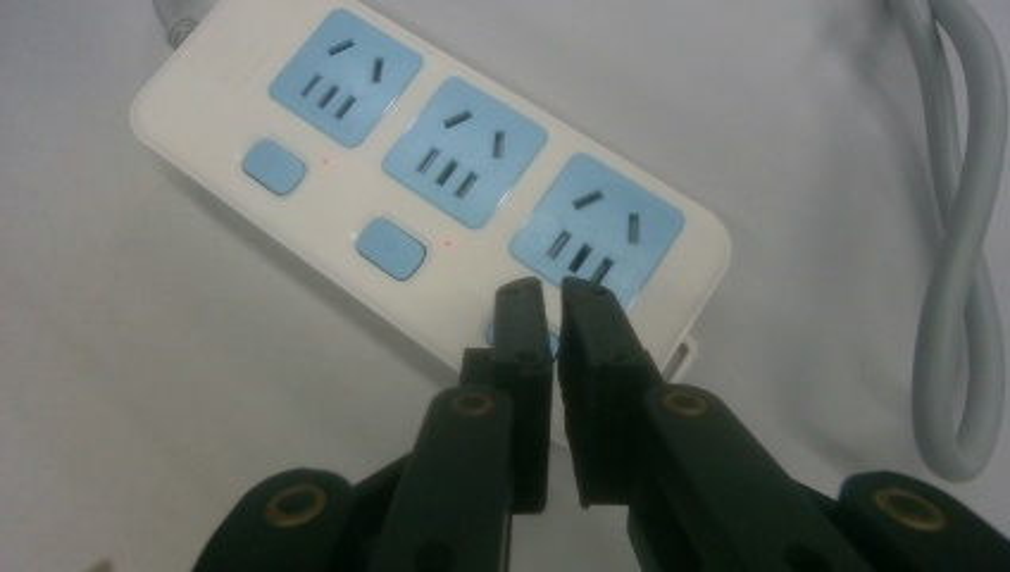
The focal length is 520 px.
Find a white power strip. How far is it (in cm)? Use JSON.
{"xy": [432, 191], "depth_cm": 13.8}
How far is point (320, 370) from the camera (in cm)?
16.0
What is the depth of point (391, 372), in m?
0.158
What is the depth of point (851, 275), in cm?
15.6
